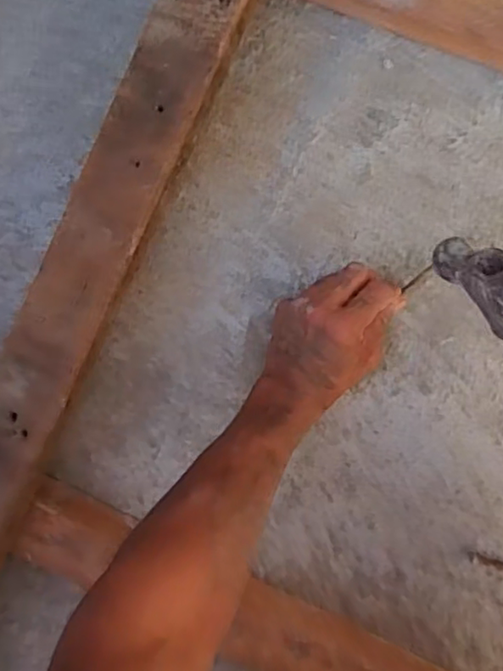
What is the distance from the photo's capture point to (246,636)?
0.507 metres

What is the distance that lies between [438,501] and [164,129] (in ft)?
1.200

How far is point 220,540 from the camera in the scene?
1.200 feet

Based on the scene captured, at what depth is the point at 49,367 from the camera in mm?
442

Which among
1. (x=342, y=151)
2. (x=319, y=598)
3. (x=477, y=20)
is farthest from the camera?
(x=319, y=598)

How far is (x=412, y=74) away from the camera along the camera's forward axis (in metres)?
0.492

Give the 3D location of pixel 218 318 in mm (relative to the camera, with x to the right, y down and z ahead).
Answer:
(-30, -17, 525)

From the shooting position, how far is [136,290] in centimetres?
52.4

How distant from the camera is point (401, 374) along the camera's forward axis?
1.706ft

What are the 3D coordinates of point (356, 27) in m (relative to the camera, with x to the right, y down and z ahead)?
(0.085, -0.254, 0.490)

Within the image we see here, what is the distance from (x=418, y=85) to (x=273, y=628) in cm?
44.1

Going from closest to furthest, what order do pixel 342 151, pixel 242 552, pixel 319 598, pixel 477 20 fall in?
pixel 242 552 → pixel 477 20 → pixel 342 151 → pixel 319 598

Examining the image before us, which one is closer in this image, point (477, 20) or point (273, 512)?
point (477, 20)

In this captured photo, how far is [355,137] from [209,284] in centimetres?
17.2

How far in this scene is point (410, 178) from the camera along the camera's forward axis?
19.79 inches

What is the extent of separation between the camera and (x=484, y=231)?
1.650ft

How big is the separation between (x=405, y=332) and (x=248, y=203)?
166mm

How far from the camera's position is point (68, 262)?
428 mm

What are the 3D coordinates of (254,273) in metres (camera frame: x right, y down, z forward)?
(0.001, -0.055, 0.520)

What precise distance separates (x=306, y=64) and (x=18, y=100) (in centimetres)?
25.7

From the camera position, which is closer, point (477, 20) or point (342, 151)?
point (477, 20)

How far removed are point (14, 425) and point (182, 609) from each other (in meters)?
0.198

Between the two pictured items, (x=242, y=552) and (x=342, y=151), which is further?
(x=342, y=151)
